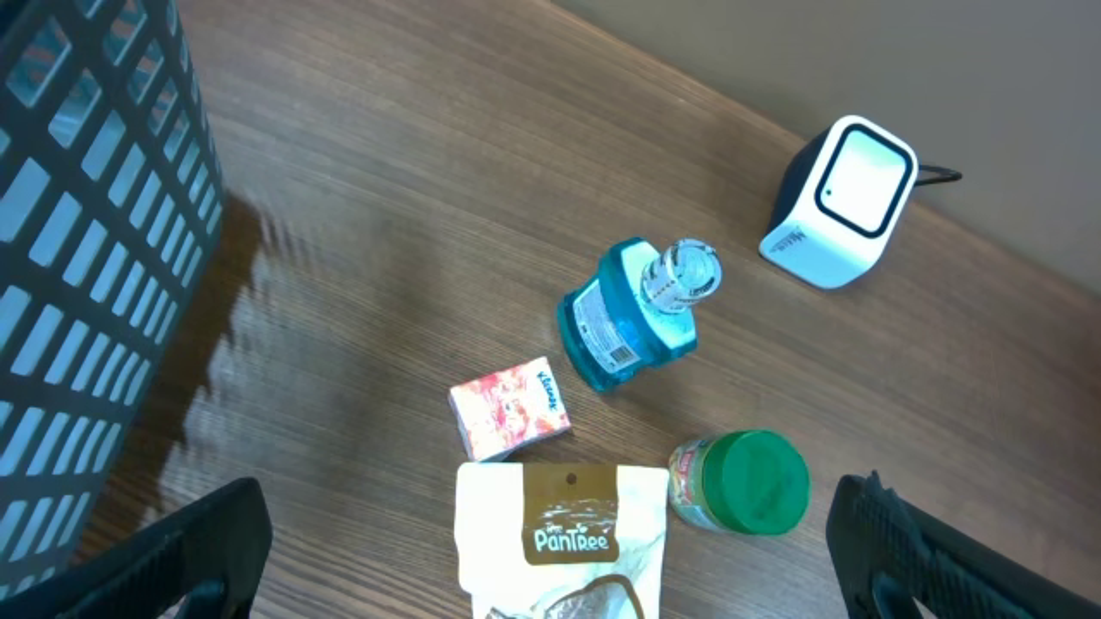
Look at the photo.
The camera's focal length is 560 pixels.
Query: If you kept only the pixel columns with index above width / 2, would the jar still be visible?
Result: yes
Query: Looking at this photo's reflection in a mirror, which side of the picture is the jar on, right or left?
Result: left
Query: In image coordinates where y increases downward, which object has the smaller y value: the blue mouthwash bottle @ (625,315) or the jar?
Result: the blue mouthwash bottle
